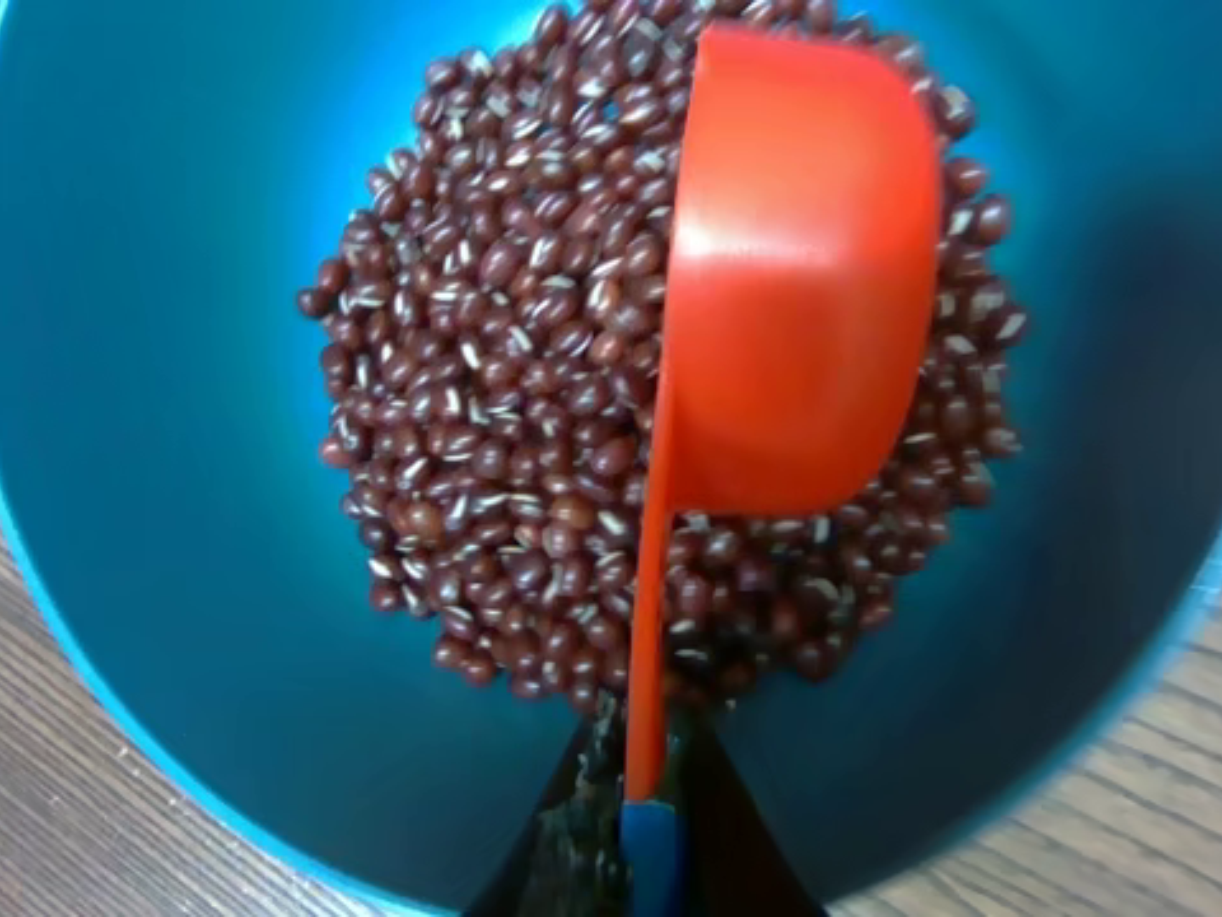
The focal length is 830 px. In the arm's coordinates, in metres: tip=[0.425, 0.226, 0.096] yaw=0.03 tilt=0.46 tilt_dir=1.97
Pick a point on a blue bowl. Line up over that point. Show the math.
Blue bowl: at (92, 640)
Spot straight below the gripper: (713, 667)
Gap right in the picture ≈ -0.080 m
Gap up in the picture ≈ 0.009 m
Picture right, in the arm's axes = (cos(yaw), sin(yaw)) = (cos(0.03), sin(0.03)) = (1.000, 0.030)
Picture up, in the arm's axes = (-sin(yaw), cos(yaw)) = (-0.030, 1.000)
Move = gap right * picture right + gap up * picture up = -0.080 * (1.000, 0.030) + 0.009 * (-0.030, 1.000) = (-0.080, 0.007) m
New position = tip + move = (0.425, 0.226) + (-0.080, 0.007) = (0.345, 0.233) m
Distance to move = sqrt((-0.080)^2 + 0.007^2) = 0.080 m
Lined up already (within 0.02 m)? 0.080 >= 0.02, so no
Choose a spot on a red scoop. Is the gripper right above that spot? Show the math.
Red scoop: at (790, 284)
Spot straight below the gripper: (713, 667)
Gap right in the picture ≈ 0.014 m
Gap up in the picture ≈ 0.053 m
Picture right, in the arm's axes = (cos(yaw), sin(yaw)) = (cos(0.03), sin(0.03)) = (1.000, 0.030)
Picture up, in the arm's axes = (-sin(yaw), cos(yaw)) = (-0.030, 1.000)
Move = gap right * picture right + gap up * picture up = 0.014 * (1.000, 0.030) + 0.053 * (-0.030, 1.000) = (0.012, 0.053) m
New position = tip + move = (0.425, 0.226) + (0.012, 0.053) = (0.437, 0.279) m
Distance to move = sqrt(0.012^2 + 0.053^2) = 0.054 m
Lined up (within 0.02 m)? 0.054 >= 0.02, so no
